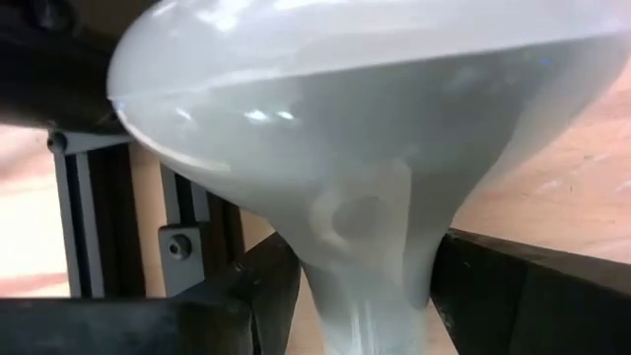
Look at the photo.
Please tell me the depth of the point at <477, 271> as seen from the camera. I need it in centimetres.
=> about 7 centimetres
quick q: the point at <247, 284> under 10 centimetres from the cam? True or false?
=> true
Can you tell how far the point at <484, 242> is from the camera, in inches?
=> about 3 inches
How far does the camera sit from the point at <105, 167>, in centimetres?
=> about 12 centimetres
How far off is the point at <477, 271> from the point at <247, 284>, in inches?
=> about 2 inches
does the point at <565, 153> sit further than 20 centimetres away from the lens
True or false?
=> false
